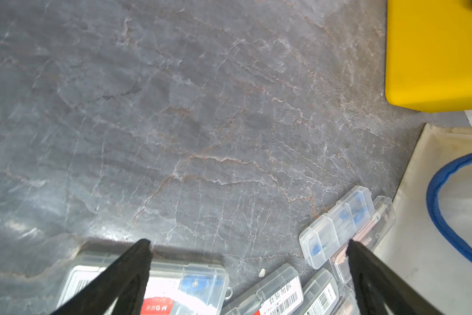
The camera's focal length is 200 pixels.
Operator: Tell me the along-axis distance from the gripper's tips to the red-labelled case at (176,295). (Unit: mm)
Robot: 26 mm.
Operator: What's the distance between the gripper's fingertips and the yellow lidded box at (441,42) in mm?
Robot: 331 mm.
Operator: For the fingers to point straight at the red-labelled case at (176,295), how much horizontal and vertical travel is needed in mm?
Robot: Left: 59 mm, down: 92 mm.
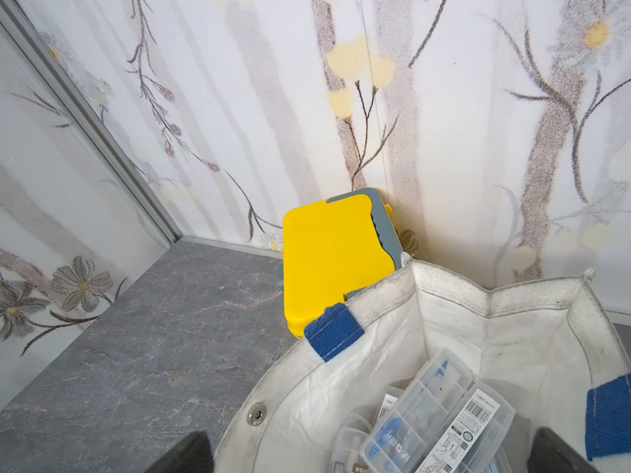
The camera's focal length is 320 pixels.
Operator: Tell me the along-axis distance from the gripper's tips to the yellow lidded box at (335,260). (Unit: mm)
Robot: 311 mm.
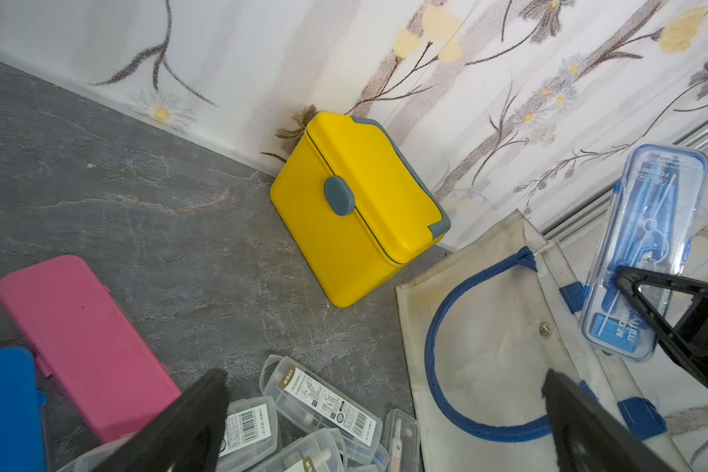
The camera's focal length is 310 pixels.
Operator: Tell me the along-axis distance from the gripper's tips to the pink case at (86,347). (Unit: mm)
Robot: 101 mm.
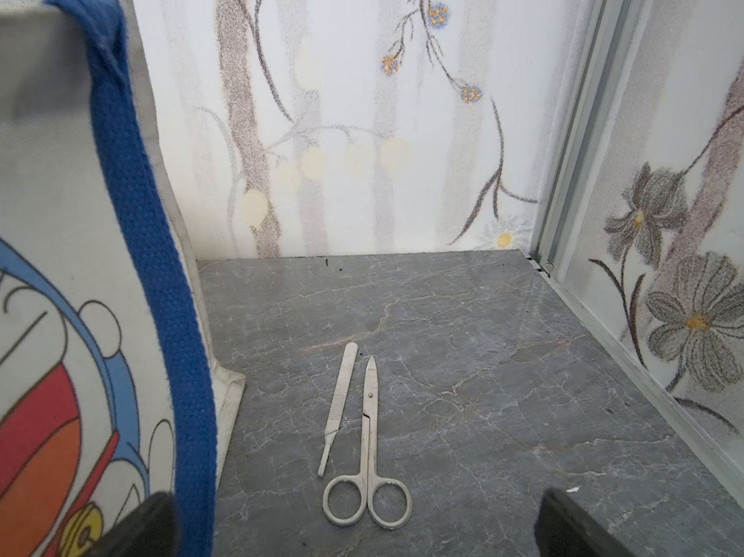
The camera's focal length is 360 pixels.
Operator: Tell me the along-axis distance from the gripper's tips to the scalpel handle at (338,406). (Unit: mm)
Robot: 159 mm.
